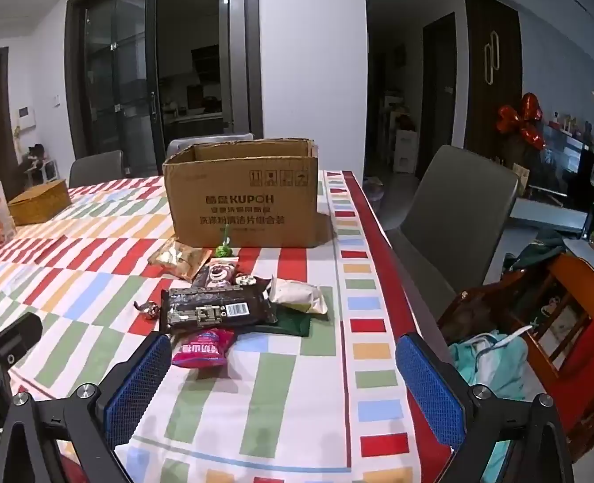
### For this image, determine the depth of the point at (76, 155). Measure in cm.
Roughly 158cm

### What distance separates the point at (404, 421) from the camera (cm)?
Roughly 19cm

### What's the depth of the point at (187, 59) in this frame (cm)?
Roughly 302cm

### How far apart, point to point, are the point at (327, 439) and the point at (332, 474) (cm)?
Roughly 3cm

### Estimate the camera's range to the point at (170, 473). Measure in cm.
Roughly 14cm

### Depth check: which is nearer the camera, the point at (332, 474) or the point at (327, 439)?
The point at (332, 474)

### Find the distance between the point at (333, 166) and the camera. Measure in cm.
Roughly 160cm

